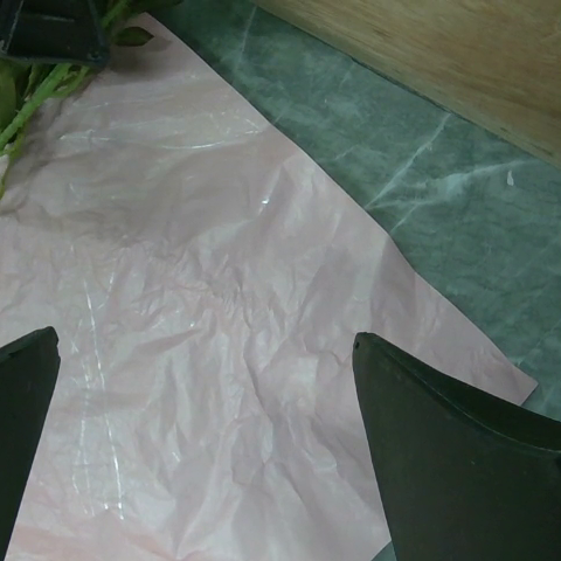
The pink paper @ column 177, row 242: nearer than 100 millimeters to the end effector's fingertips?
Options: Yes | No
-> No
